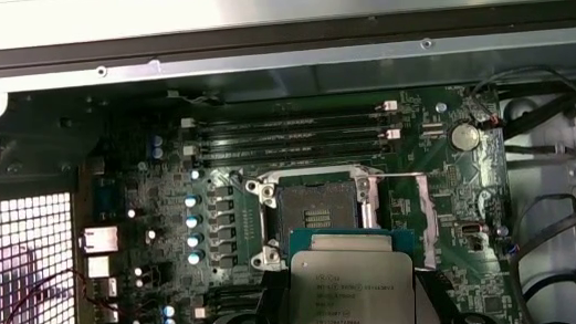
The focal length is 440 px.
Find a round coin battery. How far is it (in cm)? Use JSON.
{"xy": [464, 136], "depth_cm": 32.1}
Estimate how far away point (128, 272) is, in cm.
31.9
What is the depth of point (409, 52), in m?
0.182
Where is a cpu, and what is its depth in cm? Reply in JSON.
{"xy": [351, 306], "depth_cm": 14.6}
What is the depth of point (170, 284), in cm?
32.1
